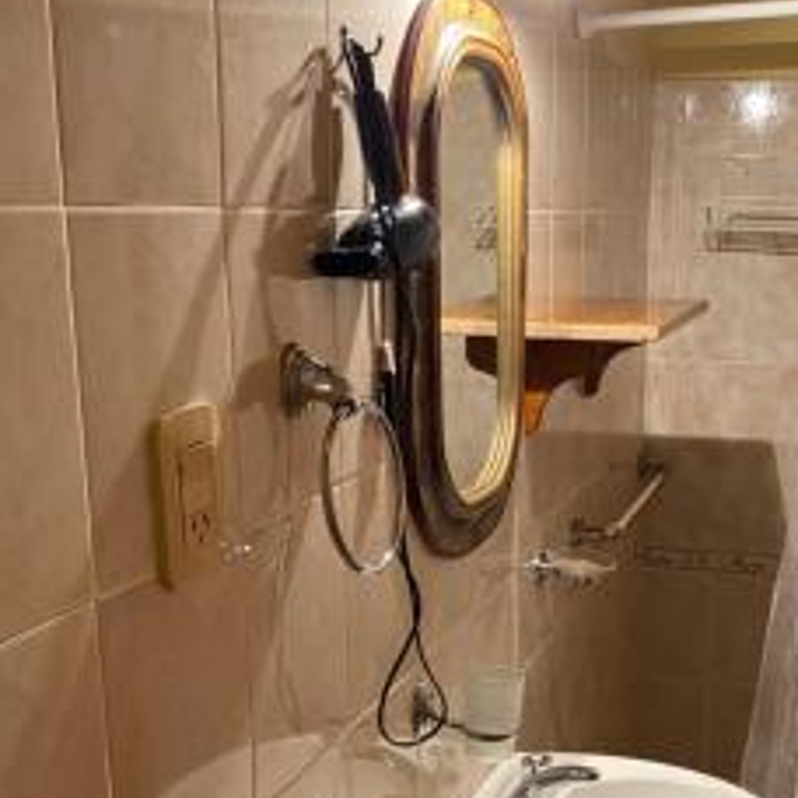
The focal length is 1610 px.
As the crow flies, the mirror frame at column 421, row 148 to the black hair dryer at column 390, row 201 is 0.17 m.
